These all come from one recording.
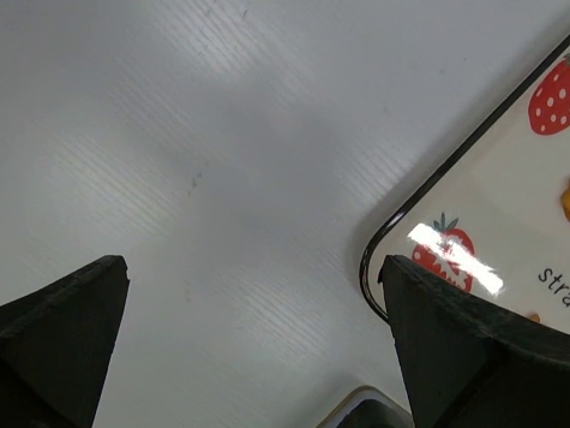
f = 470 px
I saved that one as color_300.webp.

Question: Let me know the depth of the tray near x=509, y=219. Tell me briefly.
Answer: Depth: 335mm.

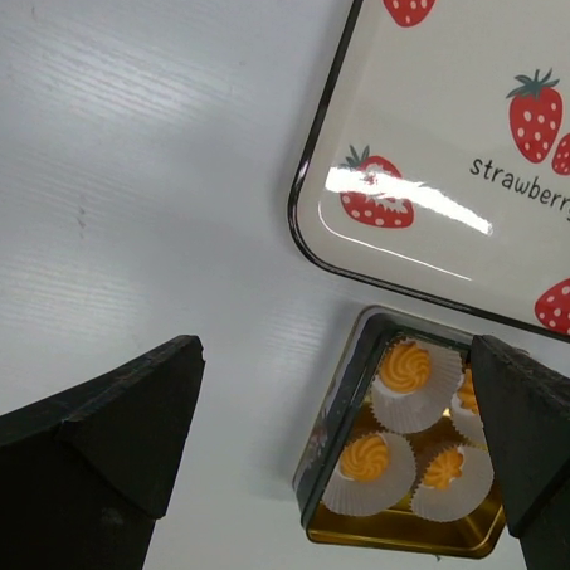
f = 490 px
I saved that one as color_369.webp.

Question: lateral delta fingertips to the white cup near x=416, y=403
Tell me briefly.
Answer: Looks like 55mm right.

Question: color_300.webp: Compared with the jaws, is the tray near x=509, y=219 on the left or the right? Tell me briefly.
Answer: Should be right.

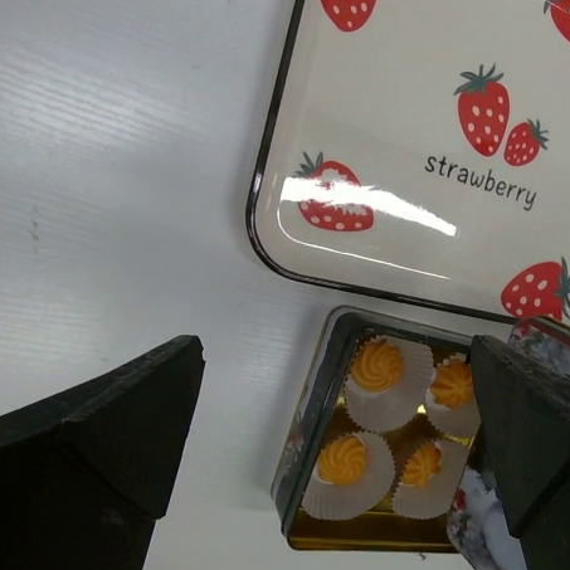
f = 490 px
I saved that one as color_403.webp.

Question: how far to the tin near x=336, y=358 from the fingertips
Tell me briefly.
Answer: That's about 185mm.

